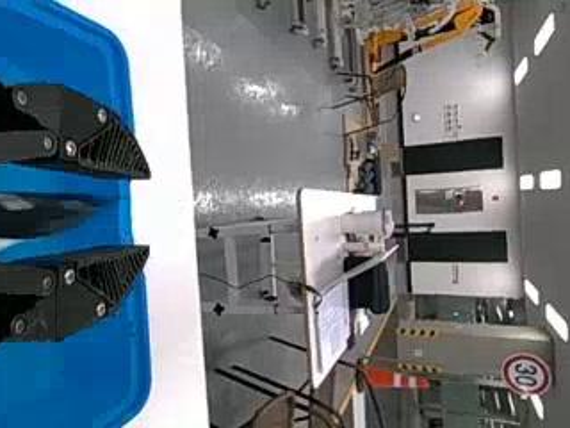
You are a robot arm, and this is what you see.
What distance separates the surface at (503, 116) from the surface at (246, 74)?
About 8.22 m

What is the depth value of the surface at (503, 116)?
About 8.68 m

Quick one: depth of the surface at (246, 74)?
About 2.35 m

Along the viewing direction, how far away is the surface at (403, 184)?
About 9.66 m

Which is nearer to us in this shot, the surface at (474, 88) or the surface at (330, 389)?
The surface at (330, 389)

How far is the surface at (303, 132) from me, looking through this camera?
About 3.29 m

